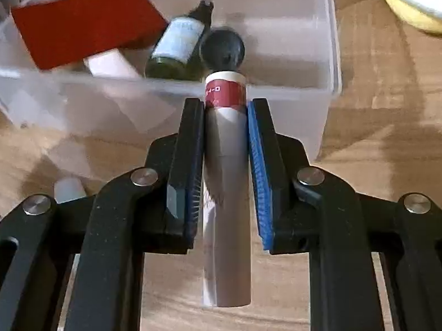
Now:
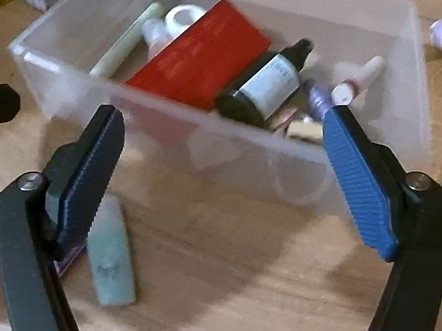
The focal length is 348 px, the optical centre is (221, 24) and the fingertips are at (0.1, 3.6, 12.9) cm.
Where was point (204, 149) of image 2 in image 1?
[141, 112]
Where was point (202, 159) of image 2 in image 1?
[142, 122]
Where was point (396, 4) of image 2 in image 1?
out of view
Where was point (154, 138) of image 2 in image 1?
[99, 113]
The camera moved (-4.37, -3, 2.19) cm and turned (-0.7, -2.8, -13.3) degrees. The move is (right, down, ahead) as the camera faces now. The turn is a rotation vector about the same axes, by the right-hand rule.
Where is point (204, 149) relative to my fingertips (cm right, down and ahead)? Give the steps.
Match in image 1: (141, 112)
Lens distortion: too large to triangulate
Estimated depth ≈ 18.4 cm
Right of the camera ≈ -0.9 cm
Down from the camera ≈ 6.9 cm
From the fingertips = (right, down, depth) − fingertips = (-0.9, 6.9, 18.4) − (0.1, 3.6, 12.9) = (-1.0, 3.3, 5.5) cm
Would the fingertips close on that exact spot? no
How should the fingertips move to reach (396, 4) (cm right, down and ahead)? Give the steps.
Match in image 1: out of view, so can't triangulate
Estimated depth ≈ 25.6 cm
Right of the camera ≈ 14.2 cm
Down from the camera ≈ -1.6 cm
From the fingertips = (right, down, depth) − fingertips = (14.2, -1.6, 25.6) − (0.1, 3.6, 12.9) = (14.1, -5.2, 12.7) cm
Would the fingertips close on that exact spot? no
